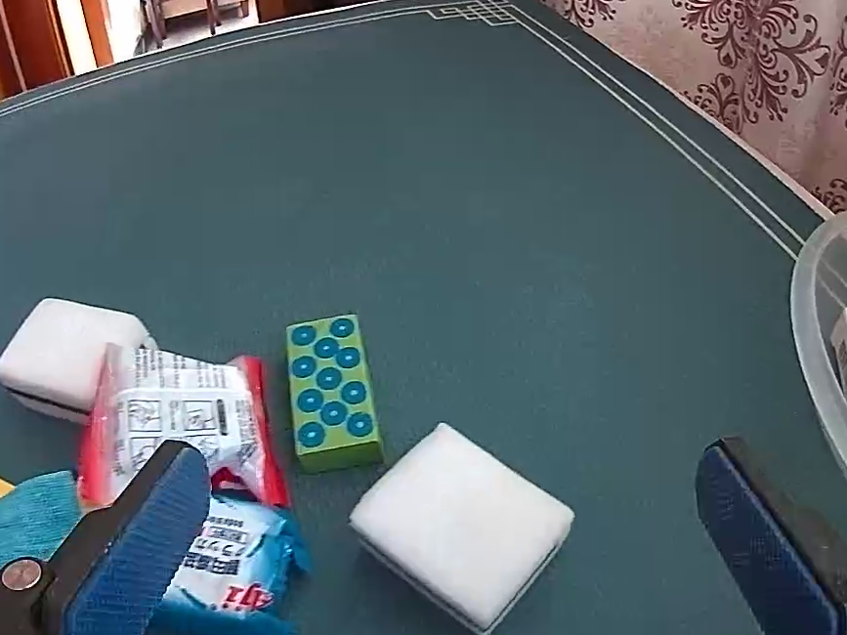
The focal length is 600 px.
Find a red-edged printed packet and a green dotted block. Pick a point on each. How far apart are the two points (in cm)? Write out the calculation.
Red-edged printed packet: at (150, 397), depth: about 17.8 cm
Green dotted block: at (330, 397), depth: about 20.7 cm
Difference in the image plane: about 5.7 cm
Depth difference = 20.7 - 17.8 = 2.9 cm
Total distance = sqrt(difference in the image plane^2 + depth difference^2) = sqrt(5.7^2 + 2.9^2) = 6.4 cm
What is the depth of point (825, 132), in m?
0.357
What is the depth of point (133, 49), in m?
2.625
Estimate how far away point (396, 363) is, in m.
0.236
